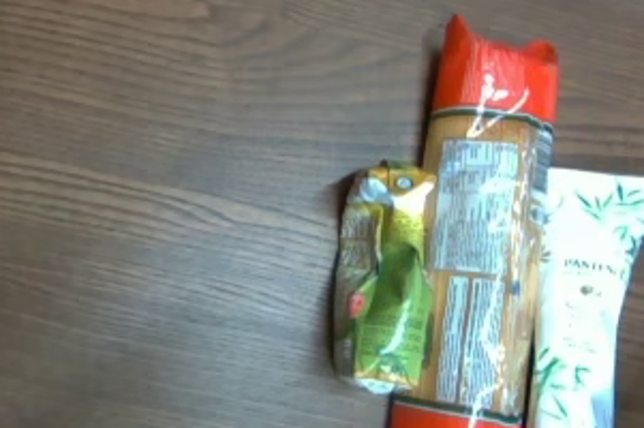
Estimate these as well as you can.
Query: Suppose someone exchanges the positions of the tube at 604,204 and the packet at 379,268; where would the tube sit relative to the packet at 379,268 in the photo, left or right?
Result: left
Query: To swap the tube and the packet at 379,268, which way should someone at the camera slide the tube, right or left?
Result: left
